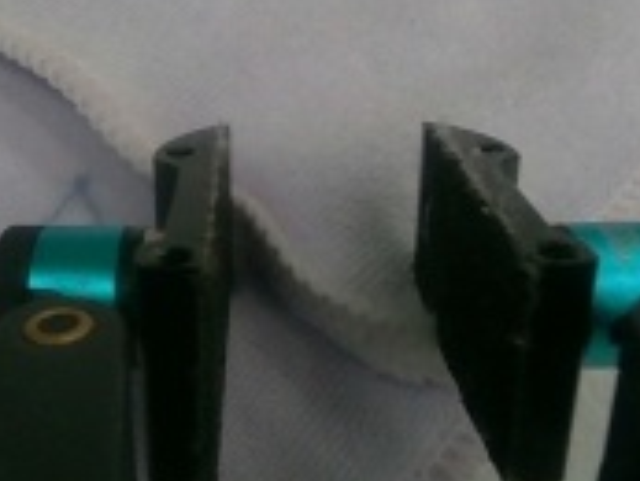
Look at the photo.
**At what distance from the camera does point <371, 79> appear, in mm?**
~128 mm

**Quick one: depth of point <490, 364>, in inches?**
~3.1 in

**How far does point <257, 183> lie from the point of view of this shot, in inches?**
~4.7 in

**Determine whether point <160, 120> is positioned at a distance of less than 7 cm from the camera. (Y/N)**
N

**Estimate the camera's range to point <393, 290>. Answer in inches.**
~4.4 in

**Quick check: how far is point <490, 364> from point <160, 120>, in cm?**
~6.2 cm

